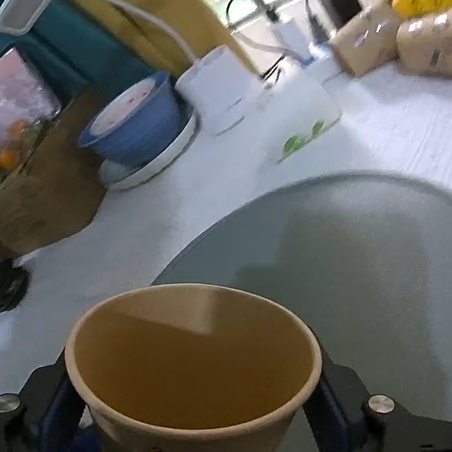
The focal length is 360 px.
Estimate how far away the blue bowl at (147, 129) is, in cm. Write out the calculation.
Real span ~ 12.9 cm
Edge pixels: (101, 156), (173, 96)
Span in the image = sqrt((173 - 101)**2 + (156 - 96)**2) = 94 px
Depth = focal length * real span / span in the image = 360 * 12.9 / 94 = 49.4 cm
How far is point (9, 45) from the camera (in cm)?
52.1
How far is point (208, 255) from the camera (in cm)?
31.6
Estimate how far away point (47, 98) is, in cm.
53.5
